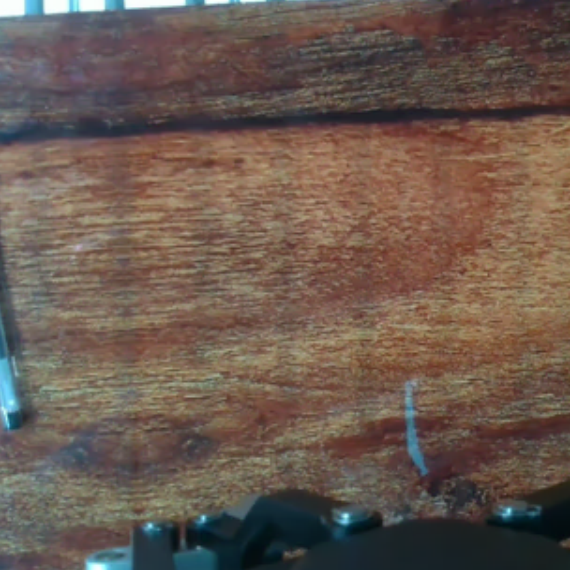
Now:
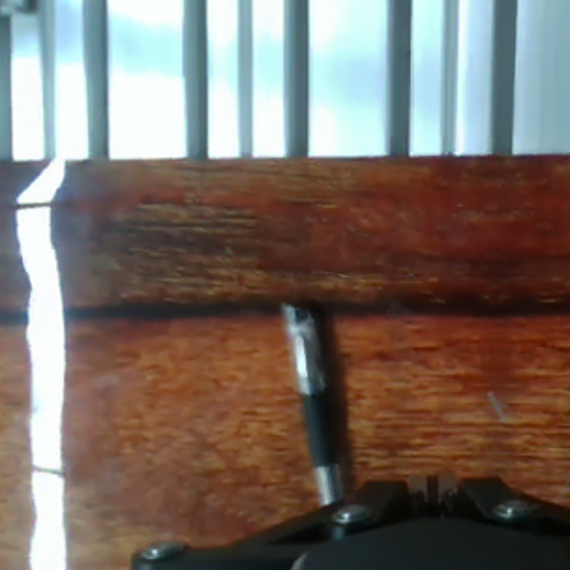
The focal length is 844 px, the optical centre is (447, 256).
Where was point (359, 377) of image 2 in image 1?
[6, 193]
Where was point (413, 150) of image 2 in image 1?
[45, 9]
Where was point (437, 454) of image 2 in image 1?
[73, 251]
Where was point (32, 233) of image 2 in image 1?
out of view
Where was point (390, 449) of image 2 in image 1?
[35, 250]
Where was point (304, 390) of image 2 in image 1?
out of view
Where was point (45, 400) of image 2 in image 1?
out of view
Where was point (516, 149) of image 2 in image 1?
[125, 6]
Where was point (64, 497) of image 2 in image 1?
out of view
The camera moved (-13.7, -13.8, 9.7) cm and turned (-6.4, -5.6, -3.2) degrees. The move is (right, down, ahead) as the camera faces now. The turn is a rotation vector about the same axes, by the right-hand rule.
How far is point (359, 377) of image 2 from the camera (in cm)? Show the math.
Same point in image 1: (6, 193)
Lens distortion: small
With the camera's turn undone = (6, 193) rotated by (6.4, 5.6, 3.2) degrees = (107, 80)
Shift in y = 80 - 377 = -297 px
Pixels from centre = 80 - 256 = -176 px
Depth = (focal length * move down - pixels from centre * move ahead) / shift = (844 * (-13.8) - (-176) * 9.7) / (-297) = (-11647.2 - (-1707.2)) / (-297) = -9940 / (-297) = 33.5 cm
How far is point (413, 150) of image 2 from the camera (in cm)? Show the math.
Same point in image 1: (45, 9)
Lens distortion: small
With the camera's turn undone = (45, 9) rotated by (6.4, 5.6, 3.2) degrees = (145, -105)
Shift in x = 145 - 413 = -268 px
Pixels from centre = 145 - 447 = -302 px
Depth = (focal length * move right - pixels from centre * move ahead) / shift = (844 * (-13.7) - (-302) * 9.7) / (-268) = (-11562.8 - (-2929.4)) / (-268) = -8633.4 / (-268) = 32.2 cm
